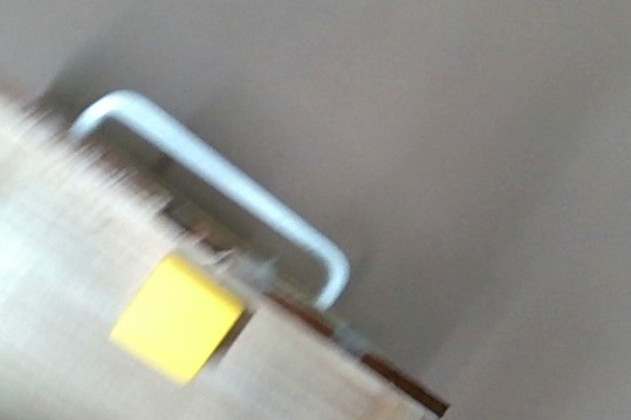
The true width of the yellow block seen at <177, 318> is 4.9 cm.
From where the picture was taken, the yellow block seen at <177, 318> is about 35.1 cm away.
